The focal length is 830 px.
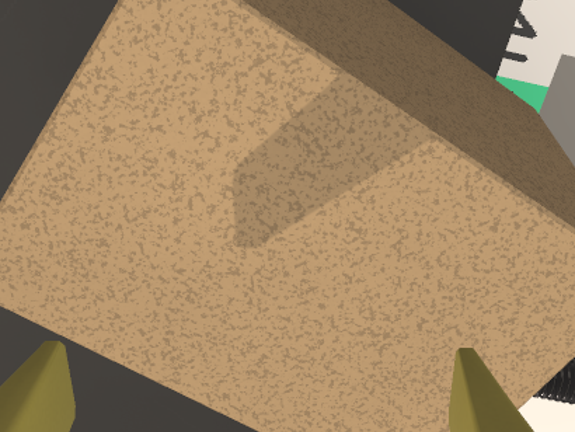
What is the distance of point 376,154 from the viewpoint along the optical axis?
5.72 inches

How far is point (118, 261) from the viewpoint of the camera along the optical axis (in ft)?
0.512

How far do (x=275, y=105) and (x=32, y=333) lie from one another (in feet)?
0.561

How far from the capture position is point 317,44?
0.141m

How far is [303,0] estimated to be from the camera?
160 millimetres

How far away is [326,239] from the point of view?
6.04 inches

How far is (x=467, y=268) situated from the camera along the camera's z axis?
0.157 metres

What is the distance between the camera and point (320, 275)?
15.7 centimetres

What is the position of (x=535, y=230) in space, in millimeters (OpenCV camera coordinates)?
(46, 3, 153)

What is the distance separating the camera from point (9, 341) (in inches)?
11.07

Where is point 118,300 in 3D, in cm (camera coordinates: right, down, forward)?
(-3.2, 1.6, 16.0)

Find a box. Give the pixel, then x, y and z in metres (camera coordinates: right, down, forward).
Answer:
[300, 208], at (0.002, -0.001, 0.150)
